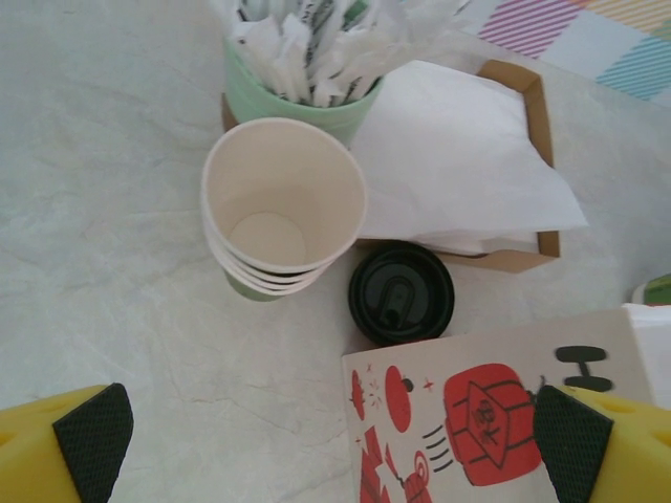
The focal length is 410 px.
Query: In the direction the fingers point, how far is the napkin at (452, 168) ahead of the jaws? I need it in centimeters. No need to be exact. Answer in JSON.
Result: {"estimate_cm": 32}
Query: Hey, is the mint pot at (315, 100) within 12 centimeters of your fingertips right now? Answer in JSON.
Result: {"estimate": false}
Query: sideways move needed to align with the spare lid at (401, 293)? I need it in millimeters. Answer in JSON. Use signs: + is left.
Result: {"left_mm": -63}
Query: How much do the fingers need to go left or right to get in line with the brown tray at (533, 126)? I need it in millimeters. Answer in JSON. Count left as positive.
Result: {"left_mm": -217}
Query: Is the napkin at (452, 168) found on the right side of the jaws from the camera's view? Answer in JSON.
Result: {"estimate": true}
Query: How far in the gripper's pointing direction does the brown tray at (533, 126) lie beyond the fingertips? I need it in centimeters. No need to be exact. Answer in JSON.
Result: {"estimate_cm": 38}
